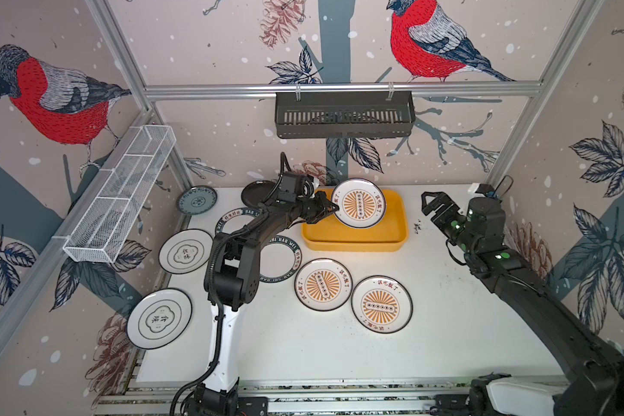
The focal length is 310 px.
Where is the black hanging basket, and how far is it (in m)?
(311, 117), 1.071 m
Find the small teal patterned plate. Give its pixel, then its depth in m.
(198, 199), 1.203 m
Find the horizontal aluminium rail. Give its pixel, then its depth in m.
(296, 88), 0.915 m
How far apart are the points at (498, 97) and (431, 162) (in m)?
0.301
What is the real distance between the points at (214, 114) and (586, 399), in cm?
110.7
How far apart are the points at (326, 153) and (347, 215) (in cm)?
28.3
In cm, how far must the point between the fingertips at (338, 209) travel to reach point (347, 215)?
3.4
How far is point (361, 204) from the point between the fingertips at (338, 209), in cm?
7.8
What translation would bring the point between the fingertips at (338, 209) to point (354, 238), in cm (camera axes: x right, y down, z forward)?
5.0, 9.4, -0.9
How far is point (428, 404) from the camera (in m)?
0.767
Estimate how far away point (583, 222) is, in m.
0.800
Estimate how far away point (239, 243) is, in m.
0.625
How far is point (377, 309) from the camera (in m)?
0.909
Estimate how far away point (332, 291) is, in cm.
94.8
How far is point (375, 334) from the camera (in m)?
0.858
